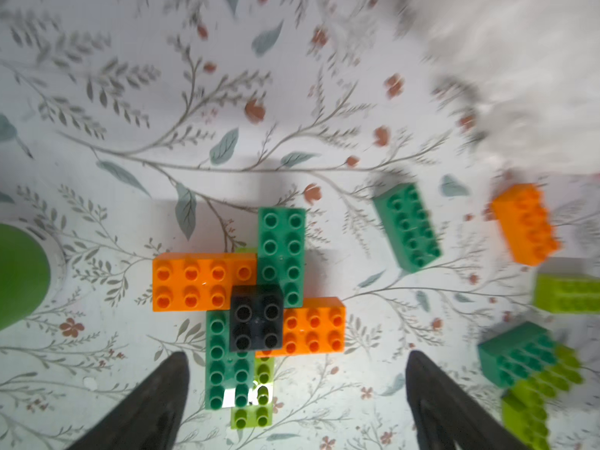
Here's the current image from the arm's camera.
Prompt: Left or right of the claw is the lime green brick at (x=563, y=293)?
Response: right

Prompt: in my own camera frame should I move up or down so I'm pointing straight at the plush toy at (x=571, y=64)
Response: up

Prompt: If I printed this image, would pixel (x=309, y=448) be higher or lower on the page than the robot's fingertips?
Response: lower

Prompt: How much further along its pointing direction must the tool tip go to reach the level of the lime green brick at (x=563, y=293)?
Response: 4.5 inches

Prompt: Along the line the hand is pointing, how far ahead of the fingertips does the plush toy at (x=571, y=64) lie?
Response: 2.7 inches

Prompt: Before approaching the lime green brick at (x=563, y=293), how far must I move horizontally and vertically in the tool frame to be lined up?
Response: 9.4 inches to the right and 2.9 inches down

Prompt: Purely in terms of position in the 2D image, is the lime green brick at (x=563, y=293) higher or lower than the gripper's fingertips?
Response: higher

